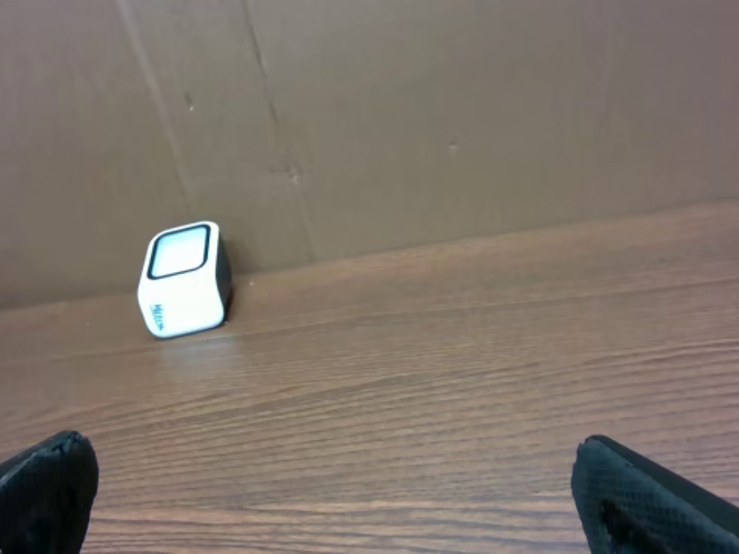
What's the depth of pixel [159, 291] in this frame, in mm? 522mm
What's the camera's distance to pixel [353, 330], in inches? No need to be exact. 19in
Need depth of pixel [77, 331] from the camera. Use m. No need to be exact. 0.61m
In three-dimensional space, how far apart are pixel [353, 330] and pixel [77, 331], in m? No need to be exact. 0.38m
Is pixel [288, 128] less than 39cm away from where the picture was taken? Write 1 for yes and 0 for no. 0
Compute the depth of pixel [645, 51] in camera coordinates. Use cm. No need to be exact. 51cm
